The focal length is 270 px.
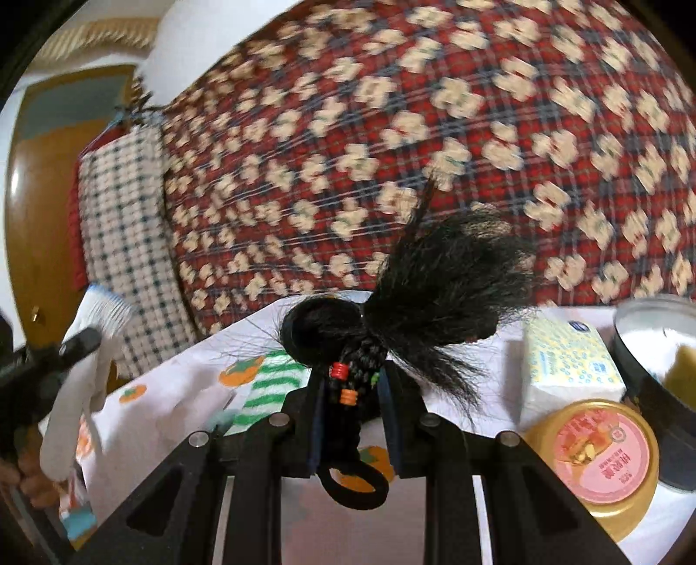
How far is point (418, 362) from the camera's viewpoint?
0.089 meters

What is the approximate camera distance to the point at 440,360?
0.088 meters

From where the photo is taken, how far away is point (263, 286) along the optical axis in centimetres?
74.0

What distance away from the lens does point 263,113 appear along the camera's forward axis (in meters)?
0.486

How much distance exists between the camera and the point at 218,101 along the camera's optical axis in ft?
1.784

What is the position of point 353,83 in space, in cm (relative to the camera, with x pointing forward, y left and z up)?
(36.9, -0.4, 39.2)

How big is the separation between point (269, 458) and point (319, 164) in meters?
0.505

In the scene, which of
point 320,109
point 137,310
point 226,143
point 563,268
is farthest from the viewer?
point 137,310

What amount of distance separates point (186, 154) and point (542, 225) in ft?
3.233

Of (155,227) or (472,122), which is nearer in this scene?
(472,122)

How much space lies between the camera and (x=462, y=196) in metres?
0.369

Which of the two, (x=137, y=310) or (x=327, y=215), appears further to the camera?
(x=137, y=310)

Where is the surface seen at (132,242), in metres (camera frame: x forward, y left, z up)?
(0.731, 0.809, 0.212)

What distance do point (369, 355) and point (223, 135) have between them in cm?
74.9

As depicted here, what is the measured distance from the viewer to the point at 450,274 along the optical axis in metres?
0.083

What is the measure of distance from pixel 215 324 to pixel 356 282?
2.000ft

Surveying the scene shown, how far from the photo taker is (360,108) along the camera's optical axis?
1.240ft
